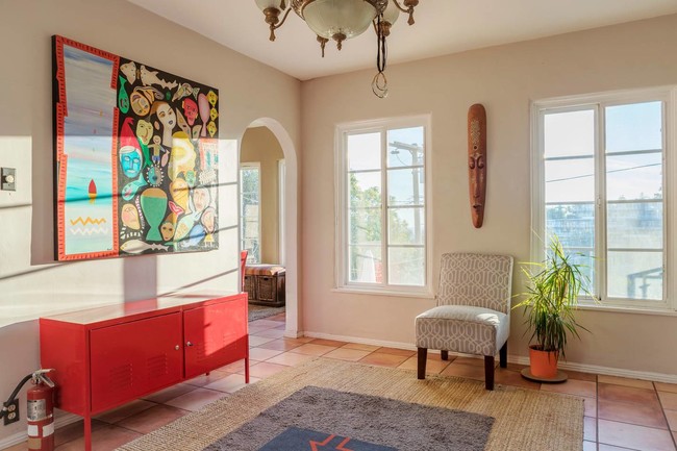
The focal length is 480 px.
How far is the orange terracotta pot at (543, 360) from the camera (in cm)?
361.1
